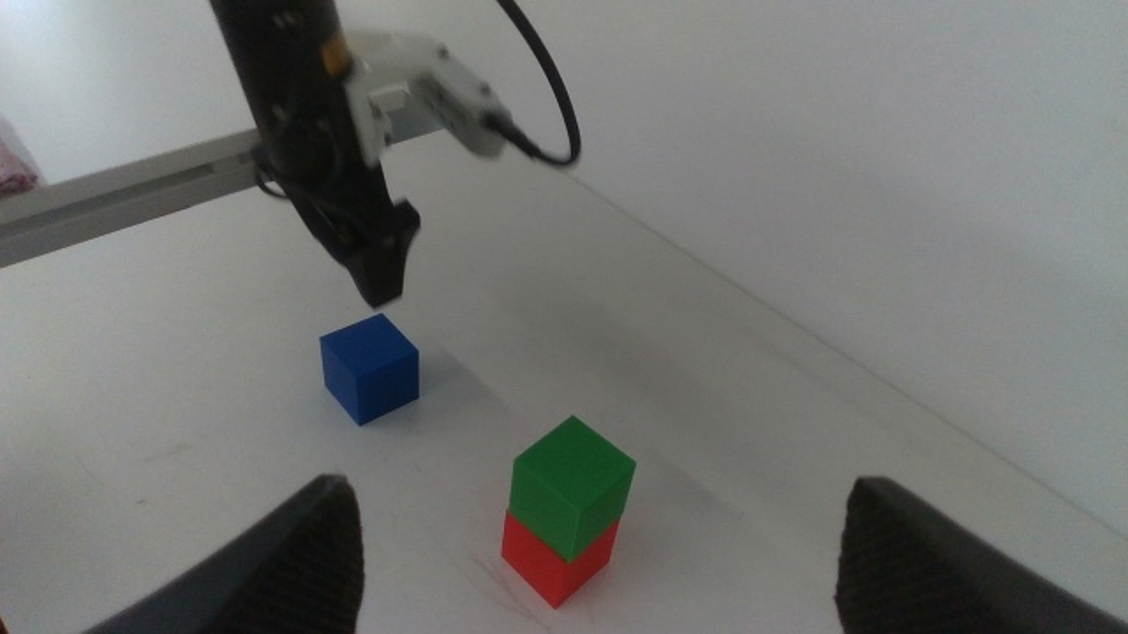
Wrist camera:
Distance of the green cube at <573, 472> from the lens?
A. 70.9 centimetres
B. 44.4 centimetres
B

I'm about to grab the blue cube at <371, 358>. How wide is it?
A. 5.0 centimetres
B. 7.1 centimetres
B

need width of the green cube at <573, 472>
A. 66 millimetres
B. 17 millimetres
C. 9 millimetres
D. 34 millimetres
A

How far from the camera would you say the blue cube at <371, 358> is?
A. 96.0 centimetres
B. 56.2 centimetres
B

